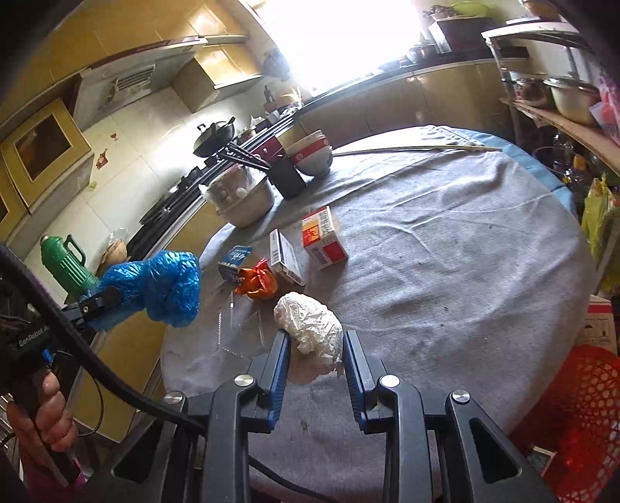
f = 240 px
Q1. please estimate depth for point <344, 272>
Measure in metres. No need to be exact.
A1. 0.31 metres

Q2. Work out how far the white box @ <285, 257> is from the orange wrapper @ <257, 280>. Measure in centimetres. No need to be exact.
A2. 5 centimetres

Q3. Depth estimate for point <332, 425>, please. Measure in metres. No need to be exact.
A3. 0.18 metres

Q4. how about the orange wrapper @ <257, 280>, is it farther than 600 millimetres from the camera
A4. No

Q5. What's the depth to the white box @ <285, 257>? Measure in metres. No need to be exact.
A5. 0.35 metres

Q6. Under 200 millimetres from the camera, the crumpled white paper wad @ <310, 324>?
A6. Yes

